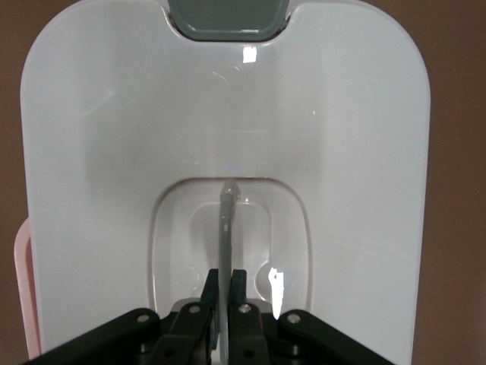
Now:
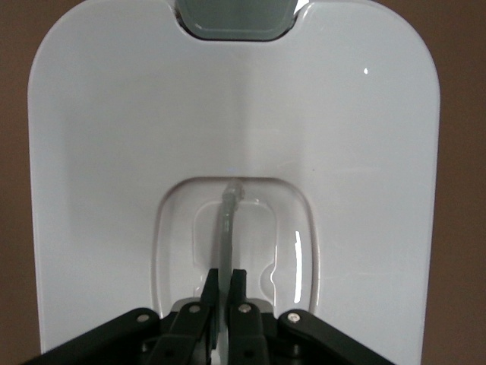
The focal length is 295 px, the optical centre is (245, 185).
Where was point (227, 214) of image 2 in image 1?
moved
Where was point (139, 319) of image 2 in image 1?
on the gripper
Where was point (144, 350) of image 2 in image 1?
on the gripper
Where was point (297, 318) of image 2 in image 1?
on the gripper
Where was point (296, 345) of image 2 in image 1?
on the gripper
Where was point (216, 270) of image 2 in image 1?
on the gripper
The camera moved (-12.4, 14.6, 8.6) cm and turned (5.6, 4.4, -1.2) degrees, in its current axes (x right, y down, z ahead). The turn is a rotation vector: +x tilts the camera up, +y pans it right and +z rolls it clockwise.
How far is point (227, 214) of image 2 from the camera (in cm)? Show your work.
Match in image 1: it moved, so can't triangulate
Estimated depth ≈ 17.0 cm
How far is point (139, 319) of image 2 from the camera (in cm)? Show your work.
Match in image 1: it moves with the camera, so can't triangulate
Estimated depth ≈ 10.9 cm
